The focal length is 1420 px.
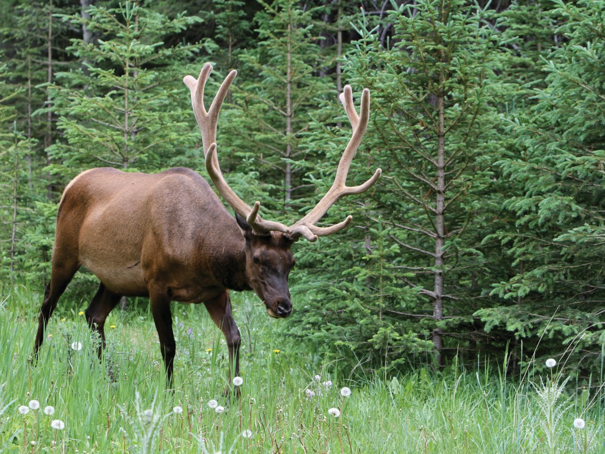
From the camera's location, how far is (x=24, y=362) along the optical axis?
7.21 meters

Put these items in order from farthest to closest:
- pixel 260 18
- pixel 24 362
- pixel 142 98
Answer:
pixel 260 18, pixel 142 98, pixel 24 362

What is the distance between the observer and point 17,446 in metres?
5.79

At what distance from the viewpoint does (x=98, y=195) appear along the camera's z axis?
11.7 metres

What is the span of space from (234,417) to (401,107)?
4.43 m

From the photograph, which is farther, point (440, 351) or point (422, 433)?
point (440, 351)

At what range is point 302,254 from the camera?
11602 millimetres

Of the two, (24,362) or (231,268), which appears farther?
(231,268)

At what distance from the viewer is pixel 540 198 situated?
961 cm

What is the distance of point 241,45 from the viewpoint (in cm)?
2379

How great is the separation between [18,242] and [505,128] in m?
7.84

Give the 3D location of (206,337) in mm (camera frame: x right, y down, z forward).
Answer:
(-932, 1066, 13696)

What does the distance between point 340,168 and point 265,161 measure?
7378 mm

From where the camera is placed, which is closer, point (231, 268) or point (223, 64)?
point (231, 268)

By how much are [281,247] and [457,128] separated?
2.34m

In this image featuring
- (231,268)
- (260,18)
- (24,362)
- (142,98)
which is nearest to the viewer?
(24,362)

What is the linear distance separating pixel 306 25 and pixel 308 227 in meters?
12.2

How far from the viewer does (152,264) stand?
1021 cm

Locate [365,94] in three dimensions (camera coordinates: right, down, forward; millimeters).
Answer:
(432, -912, 9746)

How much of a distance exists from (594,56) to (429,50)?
185 cm

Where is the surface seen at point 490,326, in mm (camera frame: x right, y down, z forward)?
(1293, 685, 9753)

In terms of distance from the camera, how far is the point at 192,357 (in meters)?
9.11

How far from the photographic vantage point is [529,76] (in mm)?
15896
